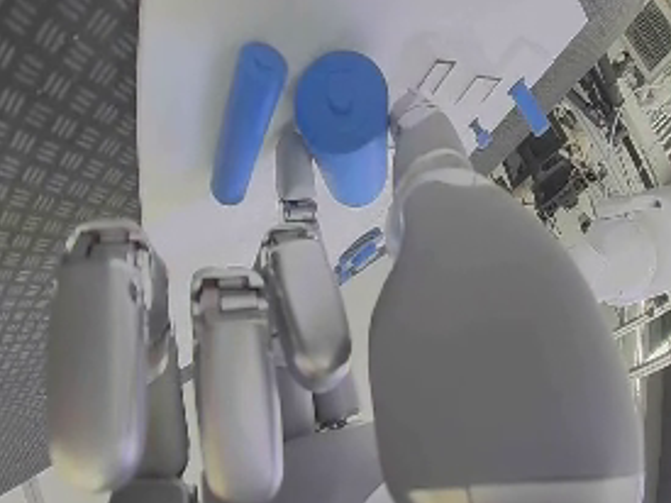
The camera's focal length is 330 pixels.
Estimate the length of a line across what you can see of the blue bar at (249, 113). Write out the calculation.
Real span: about 4.9 cm
Edge pixels: (226, 204), (268, 46)
Span in the image = sqrt((268 - 226)^2 + (204 - 46)^2) = 163 px
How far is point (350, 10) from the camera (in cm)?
10.2
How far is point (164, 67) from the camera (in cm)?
7.4
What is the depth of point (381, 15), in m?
0.113
